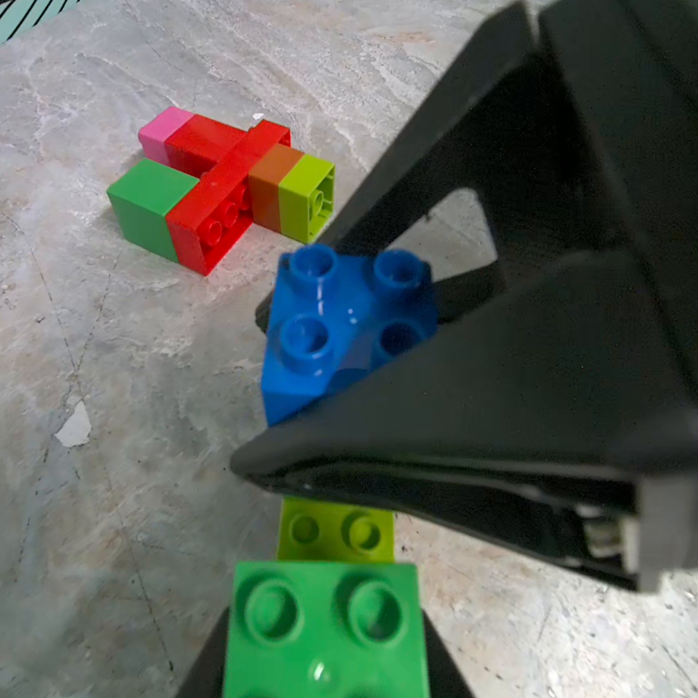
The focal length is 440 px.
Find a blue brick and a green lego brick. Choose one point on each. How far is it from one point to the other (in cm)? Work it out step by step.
Blue brick: at (337, 303), depth ≈ 8.4 cm
Green lego brick: at (324, 685), depth ≈ 6.6 cm
Offset in the image plane ≈ 5.6 cm
Depth offset = 8.4 - 6.6 = 1.8 cm
Straight-line distance = √(offset in the image plane² + depth offset²) = √(5.6² + 1.8²) = 5.9 cm
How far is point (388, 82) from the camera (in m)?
0.352
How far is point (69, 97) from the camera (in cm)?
33.7
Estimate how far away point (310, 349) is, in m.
0.078
